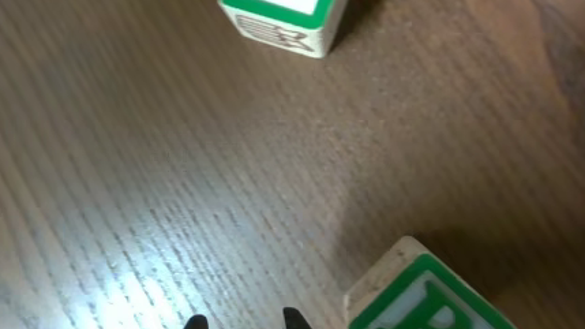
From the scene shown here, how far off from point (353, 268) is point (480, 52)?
7.5cm

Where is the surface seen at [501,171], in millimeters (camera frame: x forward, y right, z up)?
(140, 61, -2)

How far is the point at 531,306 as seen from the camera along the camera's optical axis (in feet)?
0.454

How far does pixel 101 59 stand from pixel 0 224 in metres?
0.076

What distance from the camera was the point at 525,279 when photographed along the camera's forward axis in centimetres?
13.9

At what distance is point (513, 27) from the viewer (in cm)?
14.1

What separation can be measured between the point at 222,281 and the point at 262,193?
0.110 feet

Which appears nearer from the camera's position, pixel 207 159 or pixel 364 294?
pixel 364 294

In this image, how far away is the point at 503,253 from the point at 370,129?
0.177ft

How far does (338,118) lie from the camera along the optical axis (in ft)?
0.478

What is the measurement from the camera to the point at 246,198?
148 millimetres

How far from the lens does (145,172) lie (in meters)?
0.152

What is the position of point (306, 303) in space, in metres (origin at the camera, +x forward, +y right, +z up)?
(0.145, 0.004, -0.046)

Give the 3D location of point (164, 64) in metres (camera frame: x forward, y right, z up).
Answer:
(0.152, -0.045, 0.035)

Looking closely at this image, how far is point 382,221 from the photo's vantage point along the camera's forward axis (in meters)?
0.143

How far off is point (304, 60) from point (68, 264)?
0.369ft

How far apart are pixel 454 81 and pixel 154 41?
0.324 feet

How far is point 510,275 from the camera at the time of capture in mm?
139

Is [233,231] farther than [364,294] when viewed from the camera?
Yes

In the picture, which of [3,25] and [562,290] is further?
[3,25]

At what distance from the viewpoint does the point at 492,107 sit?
141 millimetres
